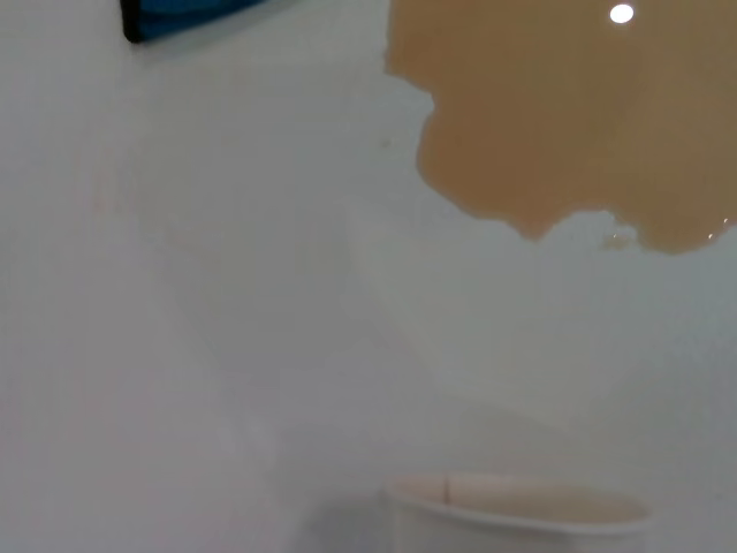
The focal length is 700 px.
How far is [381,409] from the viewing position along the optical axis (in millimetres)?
281

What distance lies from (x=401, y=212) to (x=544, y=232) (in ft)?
0.190

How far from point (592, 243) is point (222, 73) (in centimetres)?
17.8

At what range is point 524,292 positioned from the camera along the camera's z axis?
10.89 inches

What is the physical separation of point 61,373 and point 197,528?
0.309 feet

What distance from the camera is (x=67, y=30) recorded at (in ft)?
1.121

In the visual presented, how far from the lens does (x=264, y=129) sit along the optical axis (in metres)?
0.312

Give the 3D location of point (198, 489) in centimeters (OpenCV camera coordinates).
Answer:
(-6.7, 8.7, 29.3)

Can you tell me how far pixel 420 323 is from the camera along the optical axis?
0.283 m

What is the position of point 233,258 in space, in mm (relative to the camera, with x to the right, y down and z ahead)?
(-56, -9, 306)

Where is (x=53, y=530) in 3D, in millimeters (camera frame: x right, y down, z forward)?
(-133, 109, 307)

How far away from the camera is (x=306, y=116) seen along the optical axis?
308 millimetres

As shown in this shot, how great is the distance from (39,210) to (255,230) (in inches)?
4.28

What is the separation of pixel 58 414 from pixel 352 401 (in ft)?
0.445

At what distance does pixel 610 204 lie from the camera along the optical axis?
0.274m

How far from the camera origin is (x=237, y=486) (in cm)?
28.9

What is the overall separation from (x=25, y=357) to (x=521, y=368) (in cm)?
22.1

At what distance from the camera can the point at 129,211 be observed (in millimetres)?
322
